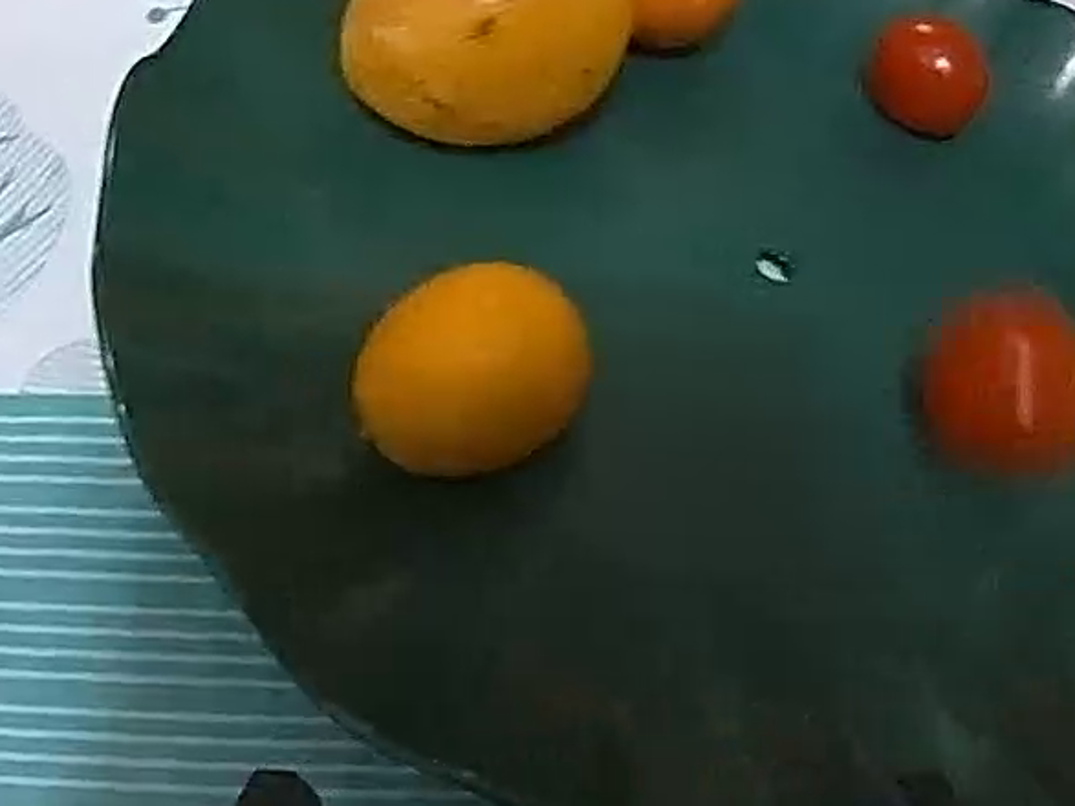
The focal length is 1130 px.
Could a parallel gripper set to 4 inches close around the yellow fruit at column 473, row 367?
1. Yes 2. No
1.
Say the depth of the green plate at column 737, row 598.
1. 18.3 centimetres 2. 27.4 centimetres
1.
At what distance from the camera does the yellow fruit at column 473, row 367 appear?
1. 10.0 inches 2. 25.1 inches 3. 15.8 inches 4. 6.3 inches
4.
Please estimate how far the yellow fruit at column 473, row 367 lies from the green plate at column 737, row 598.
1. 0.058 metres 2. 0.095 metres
1.
